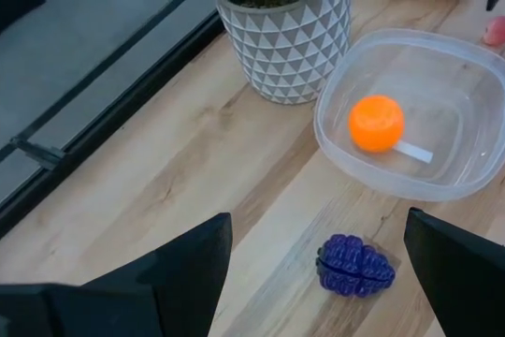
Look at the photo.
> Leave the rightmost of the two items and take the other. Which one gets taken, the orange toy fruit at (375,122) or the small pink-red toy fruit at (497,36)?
the orange toy fruit
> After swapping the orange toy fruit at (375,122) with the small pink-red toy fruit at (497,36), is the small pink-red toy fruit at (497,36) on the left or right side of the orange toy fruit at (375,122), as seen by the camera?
left
